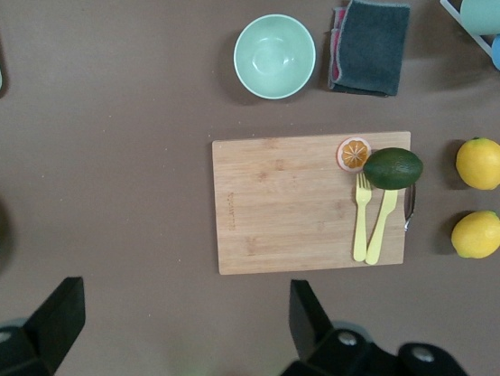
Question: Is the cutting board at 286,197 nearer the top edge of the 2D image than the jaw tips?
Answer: yes

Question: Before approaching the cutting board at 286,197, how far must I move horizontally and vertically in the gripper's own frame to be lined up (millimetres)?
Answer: 139 mm right, then 52 mm down

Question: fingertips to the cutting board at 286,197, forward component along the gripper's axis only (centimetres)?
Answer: 42.4 cm

